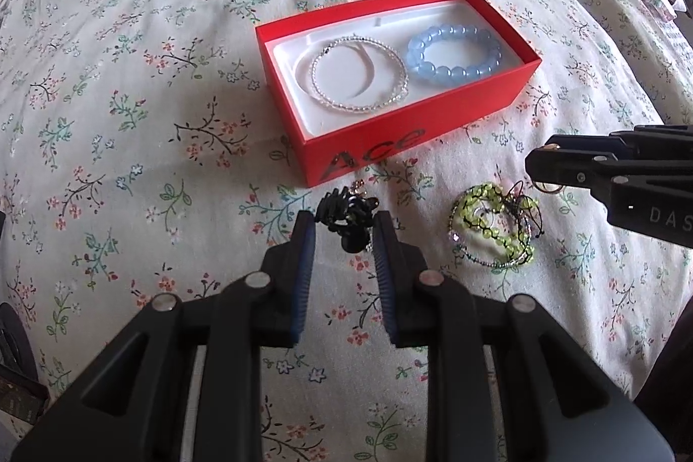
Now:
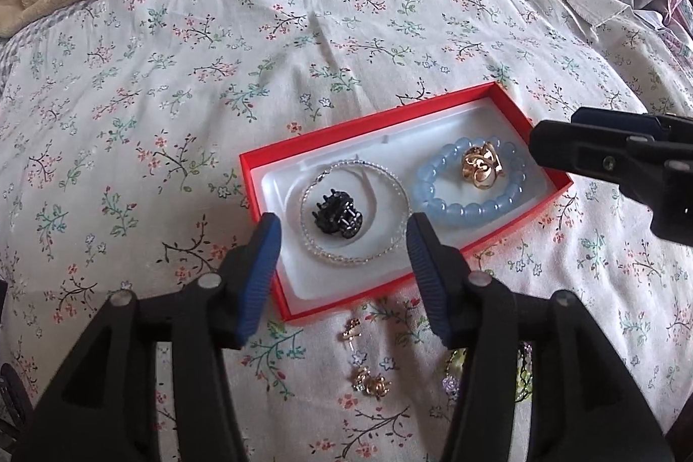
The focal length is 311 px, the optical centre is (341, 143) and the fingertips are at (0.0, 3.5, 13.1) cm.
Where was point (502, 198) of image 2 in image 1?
[483, 66]
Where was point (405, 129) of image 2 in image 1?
[395, 15]
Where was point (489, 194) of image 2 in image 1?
[471, 61]
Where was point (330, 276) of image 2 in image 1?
[340, 121]
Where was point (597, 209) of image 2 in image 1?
[569, 107]
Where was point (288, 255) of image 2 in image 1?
[300, 107]
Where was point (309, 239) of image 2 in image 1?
[320, 94]
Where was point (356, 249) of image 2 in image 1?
[362, 100]
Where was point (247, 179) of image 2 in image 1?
[262, 49]
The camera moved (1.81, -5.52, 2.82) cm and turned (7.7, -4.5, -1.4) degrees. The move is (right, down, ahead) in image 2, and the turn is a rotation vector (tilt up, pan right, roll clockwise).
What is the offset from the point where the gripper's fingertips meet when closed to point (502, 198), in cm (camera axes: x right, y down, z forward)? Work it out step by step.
In image 1: (483, 66)
Lens distortion: too large to triangulate
Estimated depth ≈ 16.0 cm
Right of the camera ≈ 9.3 cm
Down from the camera ≈ 3.2 cm
From the fingertips = (right, down, depth) - fingertips = (9.3, 3.2, 16.0) - (0.0, 3.5, 13.1) = (9.3, -0.3, 2.9) cm
Would the fingertips close on that exact spot? no
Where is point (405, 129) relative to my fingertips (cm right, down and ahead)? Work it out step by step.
In image 1: (395, 15)
Lens distortion: too large to triangulate
Estimated depth ≈ 18.9 cm
Right of the camera = (x - centre x) × depth / focal length = (405 - 341) × 18.9 / 311 = 3.9 cm
Down from the camera = (y - centre y) × depth / focal length = (129 - 143) × 18.9 / 311 = -0.9 cm
From the fingertips = (right, down, depth) - fingertips = (3.9, -0.9, 18.9) - (0.0, 3.5, 13.1) = (3.9, -4.4, 5.8) cm
Would the fingertips close on that exact spot? no
